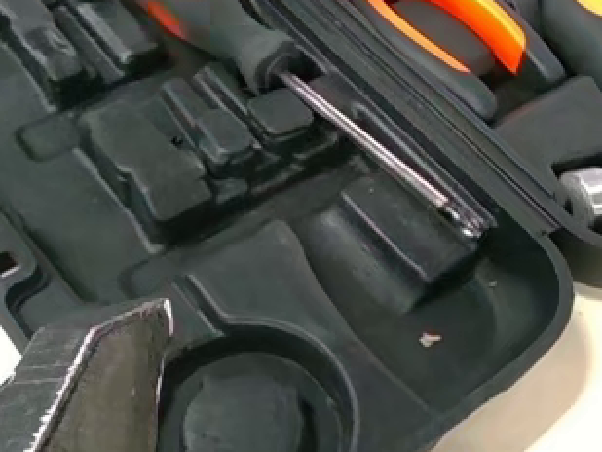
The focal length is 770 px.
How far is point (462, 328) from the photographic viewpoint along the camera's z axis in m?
0.236

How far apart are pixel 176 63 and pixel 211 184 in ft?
0.219

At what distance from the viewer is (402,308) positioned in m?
0.240

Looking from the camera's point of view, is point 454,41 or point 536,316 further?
point 454,41

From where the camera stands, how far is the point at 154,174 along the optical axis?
0.813 feet

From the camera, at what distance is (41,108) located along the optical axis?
290mm

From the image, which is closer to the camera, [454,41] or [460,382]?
[460,382]

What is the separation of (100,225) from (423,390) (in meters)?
0.117

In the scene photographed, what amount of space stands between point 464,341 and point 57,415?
0.183 m

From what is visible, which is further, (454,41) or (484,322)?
(454,41)

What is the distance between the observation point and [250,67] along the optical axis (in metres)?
0.277

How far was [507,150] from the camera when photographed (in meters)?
0.251

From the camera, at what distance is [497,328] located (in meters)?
0.231

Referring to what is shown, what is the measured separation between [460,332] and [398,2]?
14.3cm

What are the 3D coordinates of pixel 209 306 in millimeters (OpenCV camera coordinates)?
(-26, 23, 222)

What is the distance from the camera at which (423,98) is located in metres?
0.267

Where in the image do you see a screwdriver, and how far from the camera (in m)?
(267, 53), 0.279 m

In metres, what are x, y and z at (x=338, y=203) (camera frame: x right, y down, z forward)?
(0.013, -0.007, 0.260)
